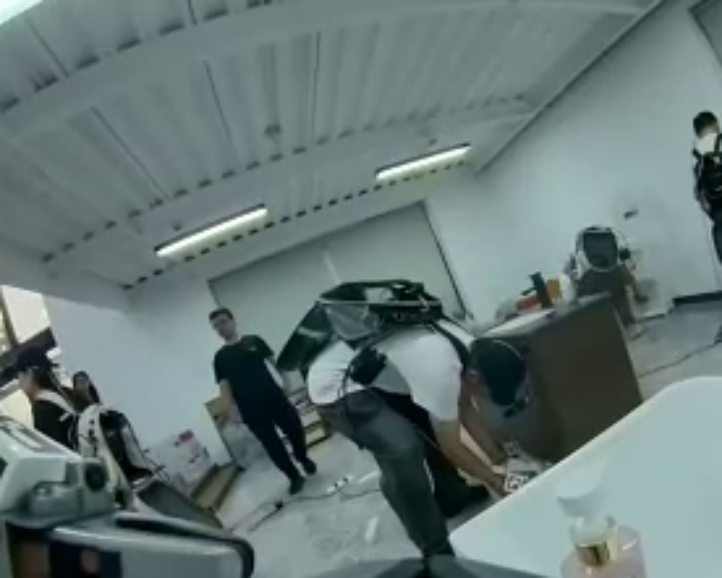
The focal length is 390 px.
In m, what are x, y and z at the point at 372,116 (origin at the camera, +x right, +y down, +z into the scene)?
(0.079, -1.712, 3.914)

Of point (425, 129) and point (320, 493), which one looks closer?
point (320, 493)

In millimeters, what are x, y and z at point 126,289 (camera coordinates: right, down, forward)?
(-2907, -84, 4778)

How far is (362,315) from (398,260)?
345.7 centimetres

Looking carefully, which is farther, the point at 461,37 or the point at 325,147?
the point at 325,147

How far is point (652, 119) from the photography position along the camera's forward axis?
310.9 cm

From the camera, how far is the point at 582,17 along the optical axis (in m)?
3.012

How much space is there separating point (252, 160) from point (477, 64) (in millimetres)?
2277

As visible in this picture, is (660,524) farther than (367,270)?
No

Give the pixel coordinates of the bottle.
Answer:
(600, 553)

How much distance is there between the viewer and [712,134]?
2182 millimetres

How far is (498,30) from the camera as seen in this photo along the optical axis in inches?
118.45

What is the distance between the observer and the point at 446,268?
192.81 inches

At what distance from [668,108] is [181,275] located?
5.418 metres

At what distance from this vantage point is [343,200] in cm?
496.8

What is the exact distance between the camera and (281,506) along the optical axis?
9.327 ft

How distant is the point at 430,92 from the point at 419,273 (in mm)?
2059

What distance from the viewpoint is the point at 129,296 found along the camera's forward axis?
15.295 feet
